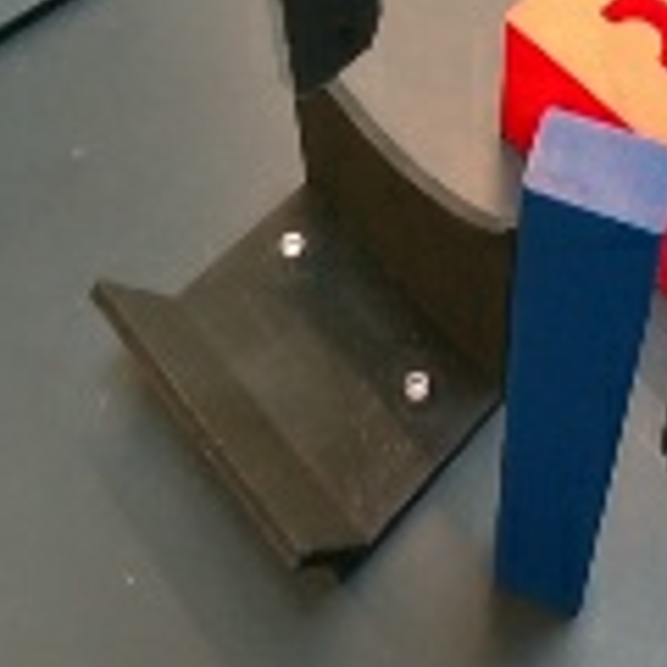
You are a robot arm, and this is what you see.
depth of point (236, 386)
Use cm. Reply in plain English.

About 34.2 cm.

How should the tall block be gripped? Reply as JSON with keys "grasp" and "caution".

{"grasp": "close the jaws on opposite side faces near the top", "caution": "avoid knocking it over or hitting the neighbouring parts"}

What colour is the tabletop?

Grey

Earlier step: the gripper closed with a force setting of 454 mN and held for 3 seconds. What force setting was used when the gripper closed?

The gripper closed with a force setting of 454 mN.

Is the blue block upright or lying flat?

Upright

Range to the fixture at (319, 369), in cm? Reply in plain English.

It's about 34.5 cm away.

